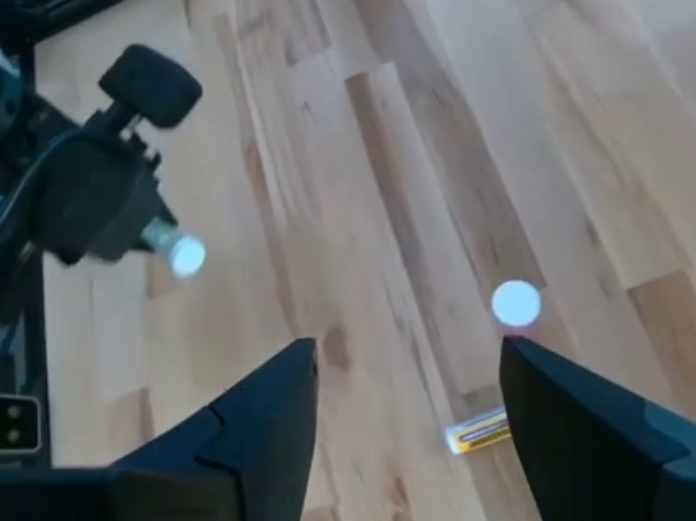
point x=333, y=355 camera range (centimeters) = 37.9
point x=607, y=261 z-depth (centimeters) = 34.5
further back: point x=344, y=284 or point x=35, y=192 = point x=344, y=284
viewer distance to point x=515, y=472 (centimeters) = 32.2
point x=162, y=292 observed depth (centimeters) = 44.0
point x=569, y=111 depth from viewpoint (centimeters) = 38.5
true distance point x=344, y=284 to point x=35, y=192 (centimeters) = 20.9
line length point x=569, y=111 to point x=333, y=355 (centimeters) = 25.0
